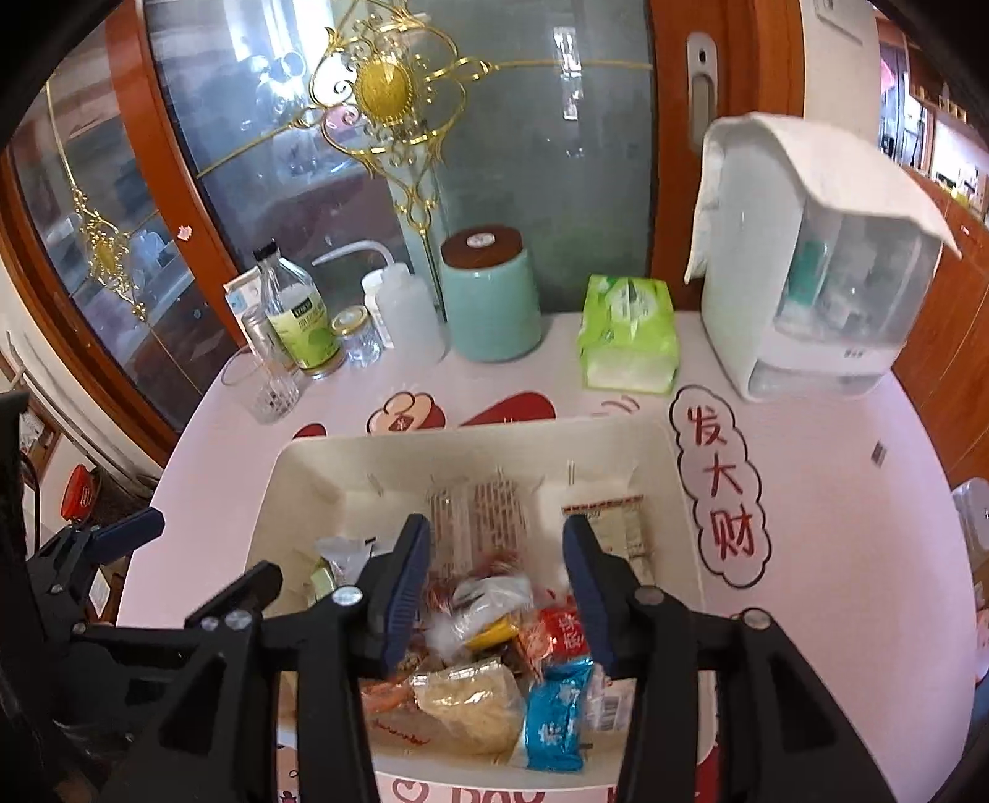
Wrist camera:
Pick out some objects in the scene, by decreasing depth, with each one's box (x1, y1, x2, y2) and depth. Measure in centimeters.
- clear drinking glass: [221, 347, 299, 424]; 44.1 cm
- small glass jar: [331, 305, 383, 368]; 43.7 cm
- white squeeze bottle: [376, 263, 446, 368]; 39.3 cm
- green labeled bottle: [254, 240, 345, 379]; 39.2 cm
- teal canister: [441, 225, 542, 362]; 36.9 cm
- white cup storage box: [247, 417, 716, 790]; 34.8 cm
- green tissue pack: [577, 275, 679, 393]; 34.6 cm
- clear plastic food bag: [562, 495, 655, 585]; 28.4 cm
- clear plastic food bag: [428, 473, 527, 580]; 27.3 cm
- clear plastic food bag: [315, 536, 376, 588]; 25.1 cm
- clear plastic food bag: [425, 574, 533, 662]; 21.6 cm
- red snack packet: [519, 607, 589, 678]; 20.4 cm
- clear plastic food bag: [584, 664, 636, 733]; 18.4 cm
- clear plastic food bag: [409, 660, 525, 755]; 18.4 cm
- blue snack packet: [511, 657, 593, 772]; 16.4 cm

